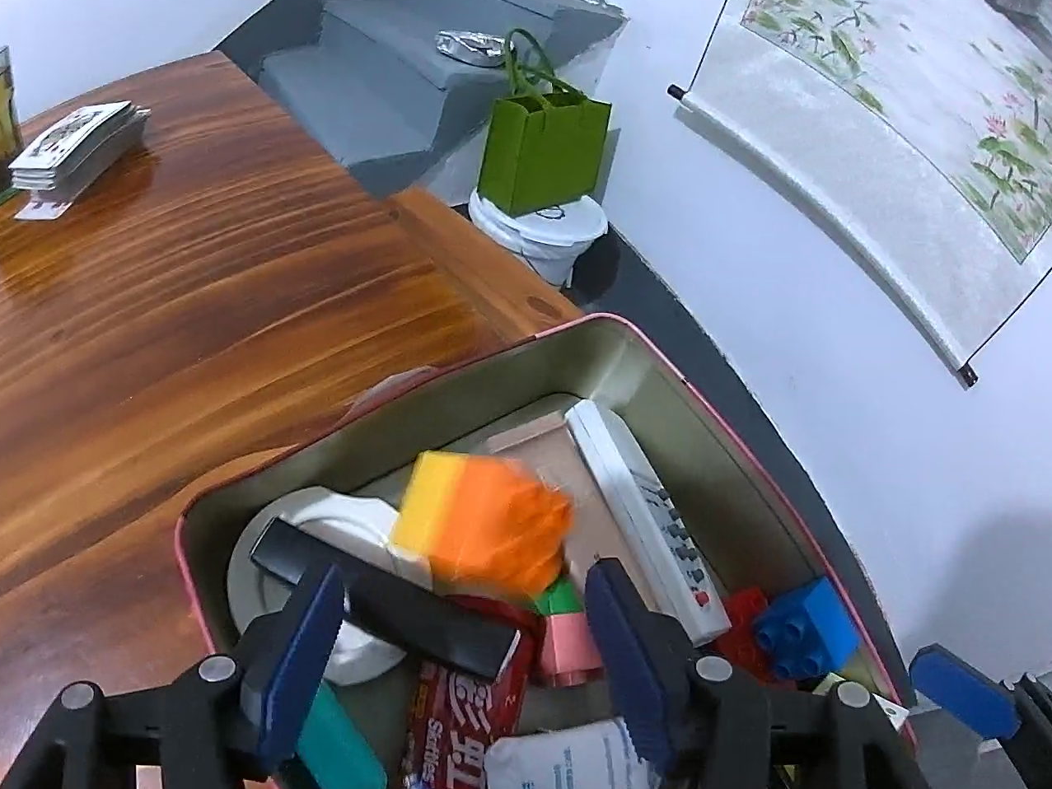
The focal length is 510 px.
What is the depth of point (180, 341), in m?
0.220
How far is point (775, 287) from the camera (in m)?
0.843
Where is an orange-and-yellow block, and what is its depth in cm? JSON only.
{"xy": [484, 522], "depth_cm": 13.8}
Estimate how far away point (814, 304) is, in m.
0.774
